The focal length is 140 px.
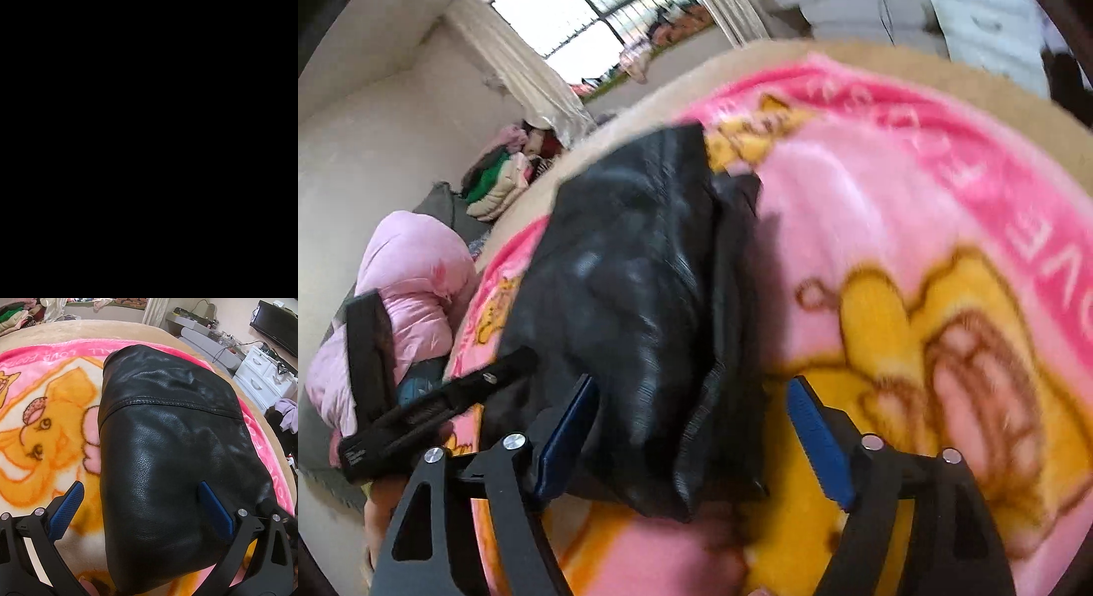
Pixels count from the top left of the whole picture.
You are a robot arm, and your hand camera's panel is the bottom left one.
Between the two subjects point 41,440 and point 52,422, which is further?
point 52,422

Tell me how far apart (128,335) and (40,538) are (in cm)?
88.7

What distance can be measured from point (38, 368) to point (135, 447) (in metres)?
0.392

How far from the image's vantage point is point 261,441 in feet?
1.106

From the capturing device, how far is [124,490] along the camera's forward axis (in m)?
0.096

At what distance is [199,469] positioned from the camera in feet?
0.380

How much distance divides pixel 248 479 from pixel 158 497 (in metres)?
0.109

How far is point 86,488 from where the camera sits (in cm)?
15.2

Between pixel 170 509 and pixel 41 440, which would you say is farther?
pixel 41 440

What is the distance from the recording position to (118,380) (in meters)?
0.146

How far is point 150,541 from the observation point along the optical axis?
0.257 ft

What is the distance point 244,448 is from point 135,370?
16.6cm

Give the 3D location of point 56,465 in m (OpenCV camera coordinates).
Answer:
(-0.119, 0.025, 0.153)

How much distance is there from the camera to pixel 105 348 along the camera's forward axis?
15.29 inches

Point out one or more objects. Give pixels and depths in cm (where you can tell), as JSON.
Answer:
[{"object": "beige bed", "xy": [95, 328], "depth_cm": 62.6}, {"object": "black TV", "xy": [282, 328]}, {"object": "white dresser", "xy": [266, 374]}, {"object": "black leather jacket", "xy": [170, 440], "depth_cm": 11.7}]

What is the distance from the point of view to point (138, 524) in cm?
8.4

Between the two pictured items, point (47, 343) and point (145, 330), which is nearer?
point (47, 343)

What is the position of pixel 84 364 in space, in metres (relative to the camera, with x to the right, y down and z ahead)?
(-0.167, -0.218, 0.300)
